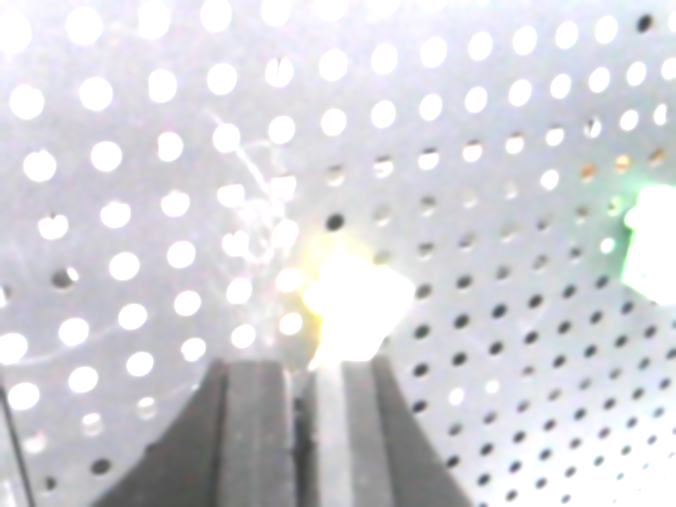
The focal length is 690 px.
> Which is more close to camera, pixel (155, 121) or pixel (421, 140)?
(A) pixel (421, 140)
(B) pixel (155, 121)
B
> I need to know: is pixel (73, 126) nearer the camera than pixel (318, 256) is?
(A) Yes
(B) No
A
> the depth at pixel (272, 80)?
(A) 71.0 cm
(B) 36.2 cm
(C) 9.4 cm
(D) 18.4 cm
D
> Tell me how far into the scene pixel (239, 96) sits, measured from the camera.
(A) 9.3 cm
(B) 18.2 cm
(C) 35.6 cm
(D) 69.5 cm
B
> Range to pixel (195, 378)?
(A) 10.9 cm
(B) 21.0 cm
B
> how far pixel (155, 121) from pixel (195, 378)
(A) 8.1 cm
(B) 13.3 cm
A
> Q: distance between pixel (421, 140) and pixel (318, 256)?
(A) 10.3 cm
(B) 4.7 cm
B
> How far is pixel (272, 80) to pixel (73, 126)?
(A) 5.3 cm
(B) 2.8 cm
A
